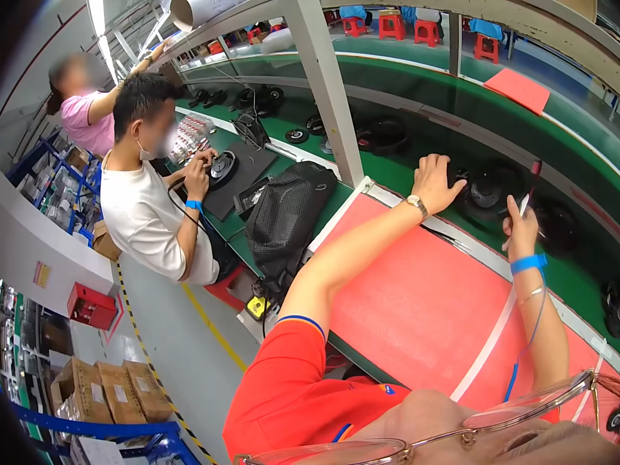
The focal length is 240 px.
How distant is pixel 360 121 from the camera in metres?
0.632

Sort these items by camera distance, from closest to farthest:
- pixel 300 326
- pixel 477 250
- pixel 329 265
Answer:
pixel 300 326 → pixel 329 265 → pixel 477 250

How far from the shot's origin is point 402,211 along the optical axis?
14.33 inches

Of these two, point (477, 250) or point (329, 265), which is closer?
point (329, 265)

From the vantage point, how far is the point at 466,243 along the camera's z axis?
400mm

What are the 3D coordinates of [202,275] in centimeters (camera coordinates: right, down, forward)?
(-39.6, 15.3, 80.1)

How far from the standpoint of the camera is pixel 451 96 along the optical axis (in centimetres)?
76.8

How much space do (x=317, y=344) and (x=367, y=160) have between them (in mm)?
468

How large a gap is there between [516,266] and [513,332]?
128 mm

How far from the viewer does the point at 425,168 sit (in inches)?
15.84

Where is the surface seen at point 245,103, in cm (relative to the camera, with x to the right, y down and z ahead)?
(-31.6, -60.9, 98.0)

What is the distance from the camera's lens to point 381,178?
0.543 m

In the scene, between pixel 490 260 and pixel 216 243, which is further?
pixel 216 243

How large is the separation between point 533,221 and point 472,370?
0.283 m

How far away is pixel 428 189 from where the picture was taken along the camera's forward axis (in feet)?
1.245

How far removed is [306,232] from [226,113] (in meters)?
0.943

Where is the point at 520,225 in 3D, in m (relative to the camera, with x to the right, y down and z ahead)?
(0.350, -0.016, 0.281)

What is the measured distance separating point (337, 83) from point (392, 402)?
1.559 feet

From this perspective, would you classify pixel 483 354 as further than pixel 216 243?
No

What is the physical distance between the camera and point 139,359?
136.1 cm

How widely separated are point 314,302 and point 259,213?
22.8cm

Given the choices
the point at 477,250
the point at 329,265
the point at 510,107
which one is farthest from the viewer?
the point at 510,107

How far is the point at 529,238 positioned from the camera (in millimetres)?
267
